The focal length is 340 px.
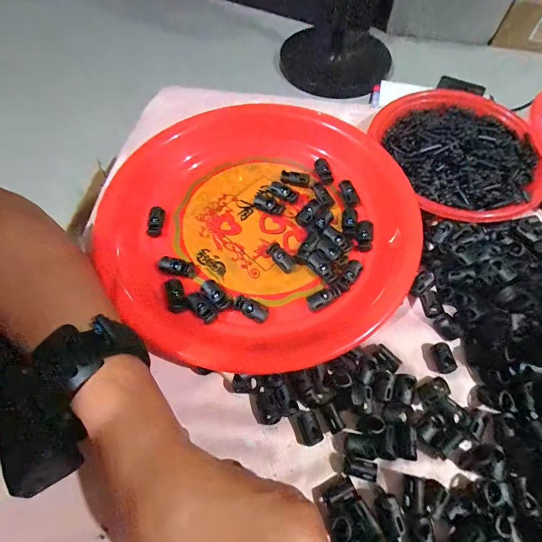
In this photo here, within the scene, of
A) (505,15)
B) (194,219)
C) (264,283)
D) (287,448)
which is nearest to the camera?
(287,448)

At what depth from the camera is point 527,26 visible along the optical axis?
1.145 meters

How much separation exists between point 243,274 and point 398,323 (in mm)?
128

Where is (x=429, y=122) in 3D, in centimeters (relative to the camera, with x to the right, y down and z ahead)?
(15.6, -14.6, 32.9)

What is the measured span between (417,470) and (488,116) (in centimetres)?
32.2

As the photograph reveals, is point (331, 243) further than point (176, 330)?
Yes

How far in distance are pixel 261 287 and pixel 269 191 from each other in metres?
0.094

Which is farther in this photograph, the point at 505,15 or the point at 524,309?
the point at 505,15

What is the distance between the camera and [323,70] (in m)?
1.383

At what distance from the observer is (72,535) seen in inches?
7.78

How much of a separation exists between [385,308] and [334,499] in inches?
4.95

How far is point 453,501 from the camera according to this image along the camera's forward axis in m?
0.200

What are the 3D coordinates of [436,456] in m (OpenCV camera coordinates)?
(0.105, 0.118, 0.213)

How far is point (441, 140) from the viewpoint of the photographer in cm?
31.1

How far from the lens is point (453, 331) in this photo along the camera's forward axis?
0.247 m

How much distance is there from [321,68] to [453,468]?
4.877 ft

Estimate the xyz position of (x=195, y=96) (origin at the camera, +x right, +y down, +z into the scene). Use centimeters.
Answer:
(-8.8, -20.2, 39.3)

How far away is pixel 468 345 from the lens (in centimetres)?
24.2

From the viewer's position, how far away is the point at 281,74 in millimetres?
1395

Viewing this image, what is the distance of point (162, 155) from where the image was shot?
12.51 inches

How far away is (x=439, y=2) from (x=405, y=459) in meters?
1.503

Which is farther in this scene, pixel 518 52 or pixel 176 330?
pixel 518 52

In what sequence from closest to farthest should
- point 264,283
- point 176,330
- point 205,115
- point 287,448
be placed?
point 287,448 → point 176,330 → point 264,283 → point 205,115
